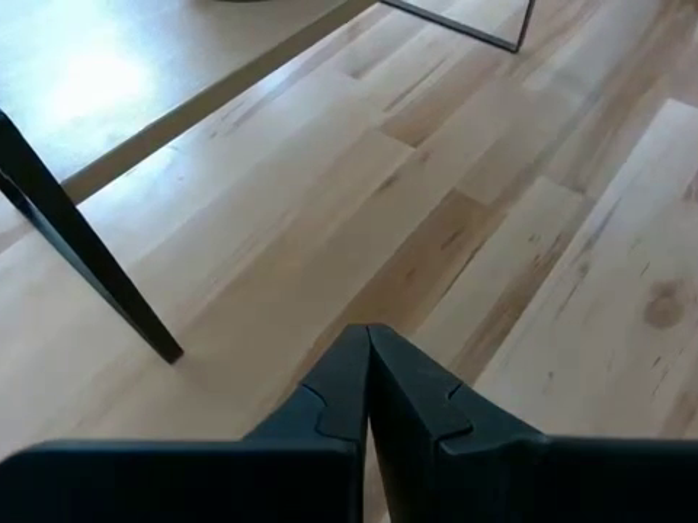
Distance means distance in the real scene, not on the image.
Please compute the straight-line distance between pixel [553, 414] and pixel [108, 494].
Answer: Approx. 10.5 inches.
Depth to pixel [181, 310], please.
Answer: Approx. 11.7 inches.
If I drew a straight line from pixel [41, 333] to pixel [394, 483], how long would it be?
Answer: Approx. 11.6 inches.
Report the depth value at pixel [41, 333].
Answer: Approx. 11.4 inches.
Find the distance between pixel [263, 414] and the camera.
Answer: Approx. 10.2 inches.
